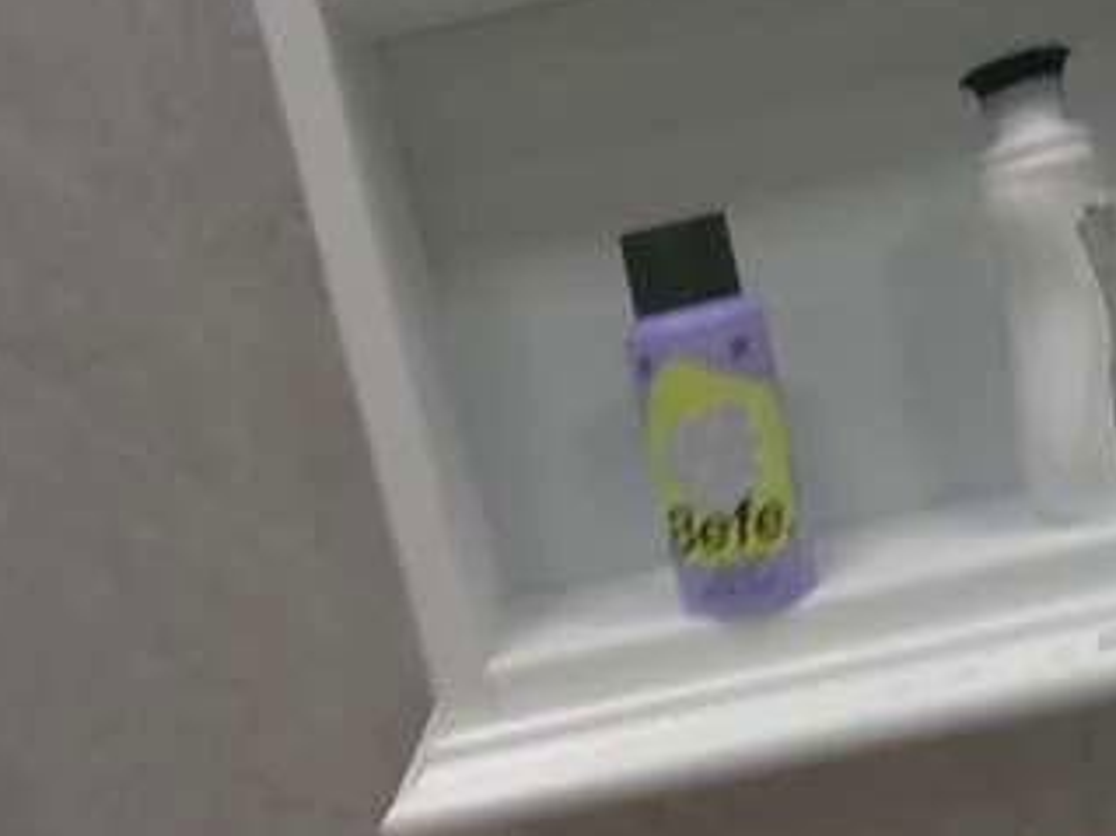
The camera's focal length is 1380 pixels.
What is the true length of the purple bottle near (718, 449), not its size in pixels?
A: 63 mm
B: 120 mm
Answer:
B
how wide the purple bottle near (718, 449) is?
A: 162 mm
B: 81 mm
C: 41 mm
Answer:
C
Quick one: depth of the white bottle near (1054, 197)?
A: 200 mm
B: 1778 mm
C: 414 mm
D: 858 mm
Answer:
C
